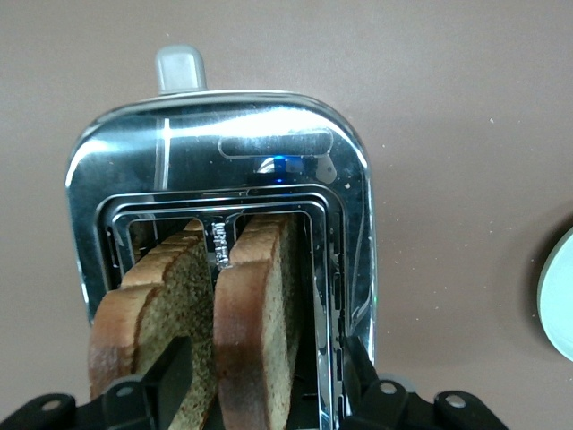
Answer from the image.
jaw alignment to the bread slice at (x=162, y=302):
Left: 4.9cm, then up: 2.4cm.
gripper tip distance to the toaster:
9.2cm.
